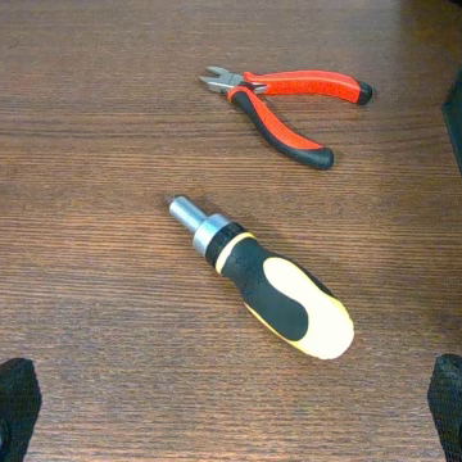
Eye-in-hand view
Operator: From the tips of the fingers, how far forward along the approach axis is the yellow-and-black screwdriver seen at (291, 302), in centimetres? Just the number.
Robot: 7.2
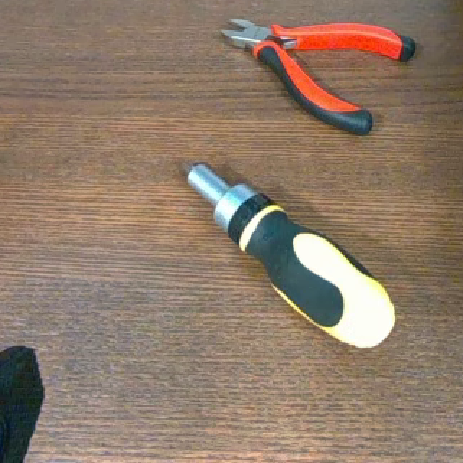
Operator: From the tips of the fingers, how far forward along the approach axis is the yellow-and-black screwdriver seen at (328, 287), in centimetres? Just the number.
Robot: 7.0
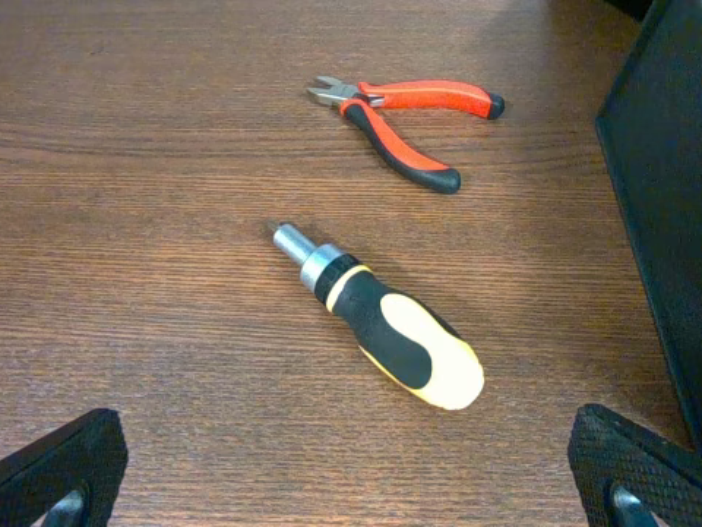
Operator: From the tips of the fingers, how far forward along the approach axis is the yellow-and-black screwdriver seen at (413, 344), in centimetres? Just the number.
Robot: 7.2
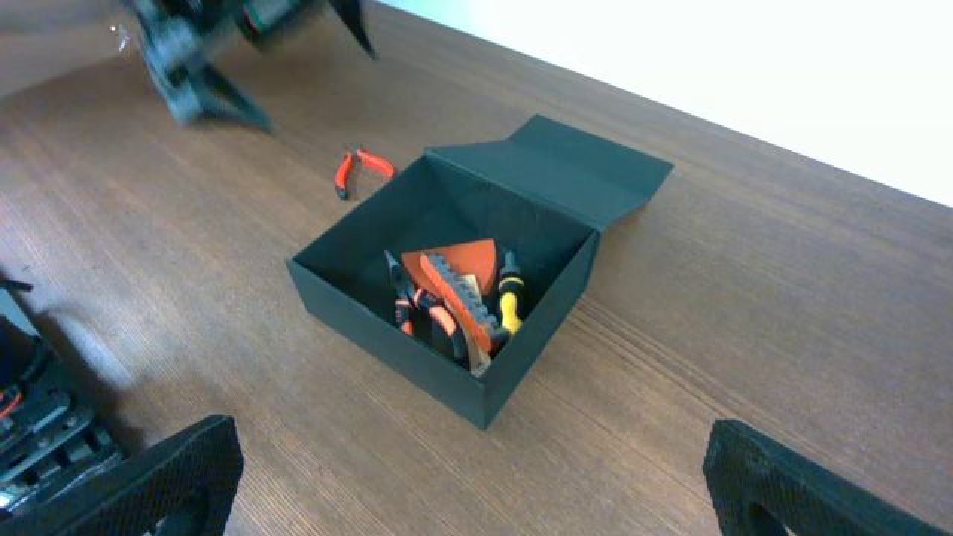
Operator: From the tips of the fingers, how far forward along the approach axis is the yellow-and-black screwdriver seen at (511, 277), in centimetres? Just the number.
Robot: 34.6
